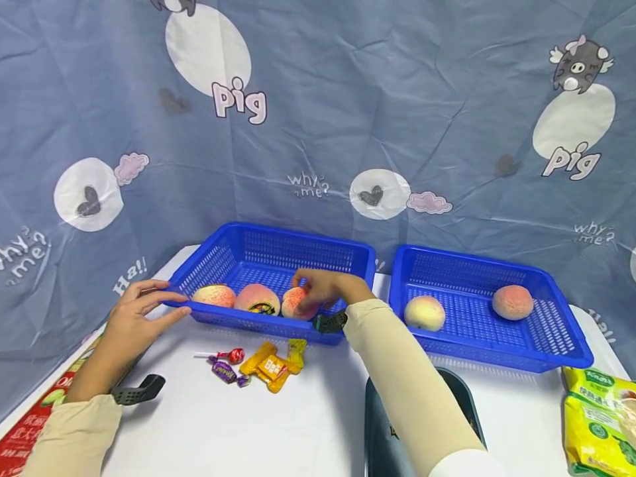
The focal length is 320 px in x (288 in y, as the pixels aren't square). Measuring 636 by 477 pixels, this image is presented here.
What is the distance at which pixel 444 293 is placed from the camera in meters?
0.711

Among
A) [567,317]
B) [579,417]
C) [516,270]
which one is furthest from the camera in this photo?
[516,270]

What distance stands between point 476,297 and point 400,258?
0.222 meters

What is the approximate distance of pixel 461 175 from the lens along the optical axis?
583 millimetres

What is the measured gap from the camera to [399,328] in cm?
39.5

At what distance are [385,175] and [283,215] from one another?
25.3 cm

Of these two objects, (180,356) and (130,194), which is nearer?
(180,356)

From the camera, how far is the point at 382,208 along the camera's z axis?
0.662 metres

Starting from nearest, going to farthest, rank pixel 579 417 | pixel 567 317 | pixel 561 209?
pixel 579 417, pixel 567 317, pixel 561 209

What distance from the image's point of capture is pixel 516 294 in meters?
0.622

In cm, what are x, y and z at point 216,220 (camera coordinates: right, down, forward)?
(-23.3, -4.6, 77.7)

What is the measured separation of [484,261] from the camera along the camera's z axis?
678 millimetres

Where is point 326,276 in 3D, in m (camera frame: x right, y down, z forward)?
(0.016, 0.070, 0.533)

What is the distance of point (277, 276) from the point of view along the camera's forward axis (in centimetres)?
75.0

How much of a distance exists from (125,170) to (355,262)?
475mm

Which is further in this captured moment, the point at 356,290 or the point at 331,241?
the point at 331,241

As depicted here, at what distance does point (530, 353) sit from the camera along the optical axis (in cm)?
58.3

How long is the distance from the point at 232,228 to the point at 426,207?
42.6 centimetres

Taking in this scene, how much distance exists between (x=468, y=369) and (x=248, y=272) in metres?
0.513

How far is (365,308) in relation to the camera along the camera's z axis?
43.7 centimetres

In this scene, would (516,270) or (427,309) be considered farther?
(516,270)

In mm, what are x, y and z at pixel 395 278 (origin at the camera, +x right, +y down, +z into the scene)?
(155, 90, 621)

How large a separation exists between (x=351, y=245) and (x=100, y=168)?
18.06 inches
